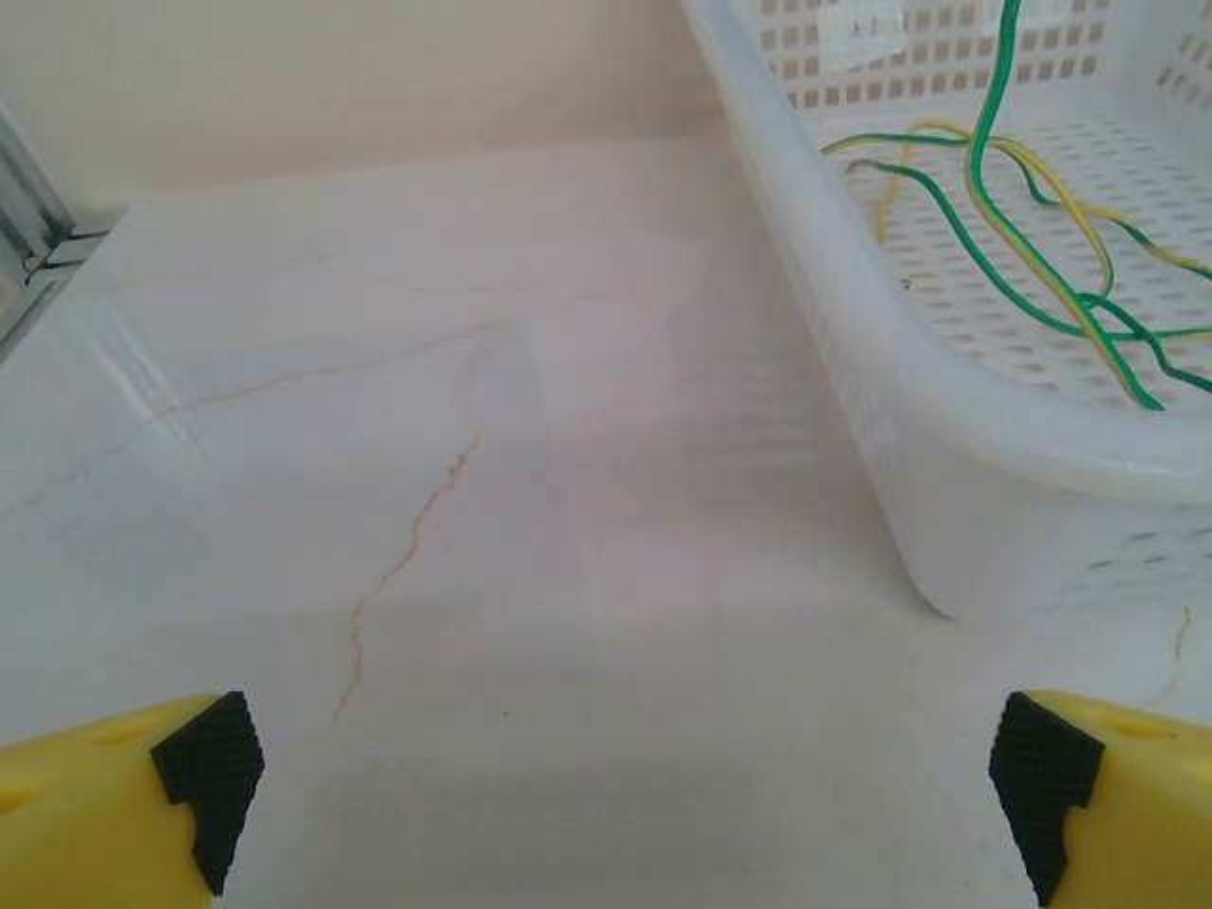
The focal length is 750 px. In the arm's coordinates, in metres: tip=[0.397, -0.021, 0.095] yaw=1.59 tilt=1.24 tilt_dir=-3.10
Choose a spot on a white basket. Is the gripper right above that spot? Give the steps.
White basket: at (978, 389)
Spot straight below the gripper: (650, 907)
Error right in the picture ~ 0.049 m
Error up in the picture ~ 0.032 m
Picture right, in the arm's axes = (cos(yaw), sin(yaw)) = (cos(1.59), sin(1.59)) = (-0.019, 1.000)
Picture up, in the arm's axes = (-sin(yaw), cos(yaw)) = (-1.000, -0.019)
Move = error right * picture right + error up * picture up = 0.049 * (-0.019, 1.000) + 0.032 * (-1.000, -0.019) = (-0.033, 0.048) m
New position = tip + move = (0.397, -0.021) + (-0.033, 0.048) = (0.364, 0.027) m
Length of the move = sqrt((-0.033)**2 + 0.048**2) = 0.058 m
Lined up (within 0.02 m)? 0.058 >= 0.02, so no
